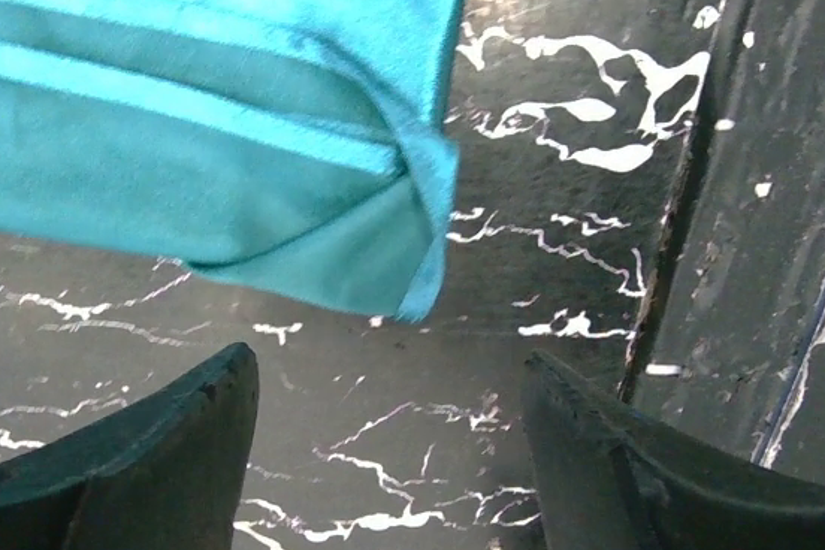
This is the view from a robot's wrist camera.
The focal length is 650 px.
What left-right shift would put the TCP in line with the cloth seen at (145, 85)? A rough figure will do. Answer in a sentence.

In the left-right direction, the cloth is displaced from the claw by 0.07 m to the left.

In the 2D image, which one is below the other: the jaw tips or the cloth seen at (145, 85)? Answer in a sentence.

The jaw tips appear below the cloth seen at (145, 85) in the 2D image.

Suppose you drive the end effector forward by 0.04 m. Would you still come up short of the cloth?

yes

